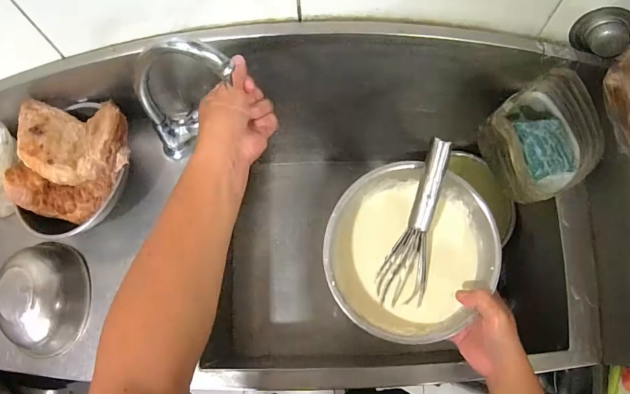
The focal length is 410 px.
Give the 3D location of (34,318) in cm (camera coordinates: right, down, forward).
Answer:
(-36.2, 14.1, 41.6)

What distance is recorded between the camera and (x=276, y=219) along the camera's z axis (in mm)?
738

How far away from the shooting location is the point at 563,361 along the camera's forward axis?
1.470ft

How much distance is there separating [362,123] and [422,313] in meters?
0.333

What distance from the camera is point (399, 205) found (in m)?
0.462

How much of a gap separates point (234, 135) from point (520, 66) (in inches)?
14.77

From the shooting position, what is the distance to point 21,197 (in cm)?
42.3

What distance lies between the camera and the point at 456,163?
2.199 feet

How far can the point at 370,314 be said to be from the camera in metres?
0.429

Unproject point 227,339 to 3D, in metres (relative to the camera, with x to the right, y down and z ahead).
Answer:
(-0.152, 0.243, 0.662)

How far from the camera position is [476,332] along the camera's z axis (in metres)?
0.391

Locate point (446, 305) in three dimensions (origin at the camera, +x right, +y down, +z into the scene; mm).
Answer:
(149, 117, 427)

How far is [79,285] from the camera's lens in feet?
1.536

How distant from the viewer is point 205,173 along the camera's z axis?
0.330 meters

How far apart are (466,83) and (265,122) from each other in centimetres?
29.9
